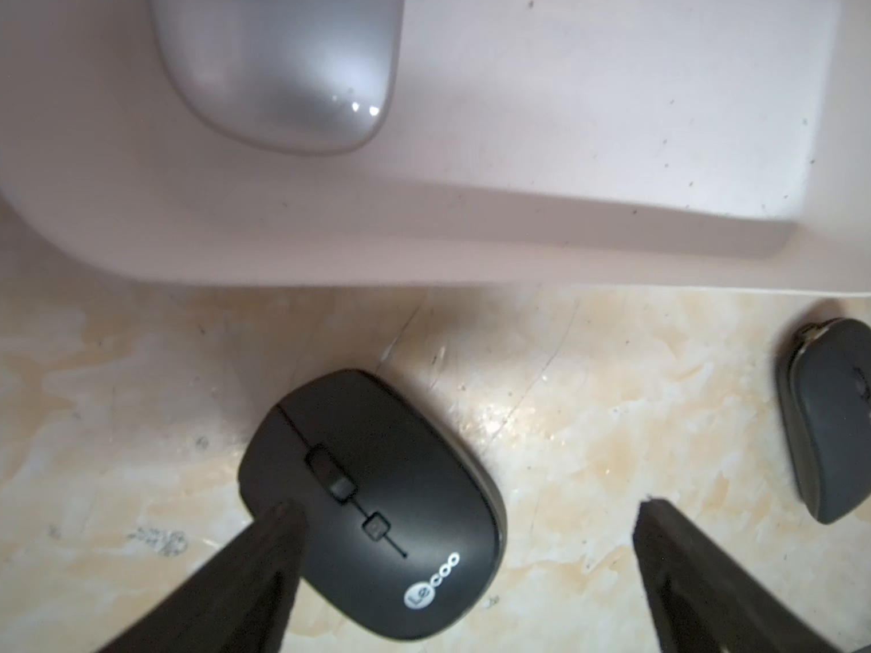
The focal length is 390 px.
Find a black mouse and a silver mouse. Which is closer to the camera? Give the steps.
Black mouse: at (401, 501), depth ~ 11.8 cm
Silver mouse: at (279, 41), depth ~ 9.1 cm
Compare the depths: 9.1 < 11.8
Answer: silver mouse
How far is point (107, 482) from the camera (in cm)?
11.6
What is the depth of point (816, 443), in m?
0.183
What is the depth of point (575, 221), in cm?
14.5
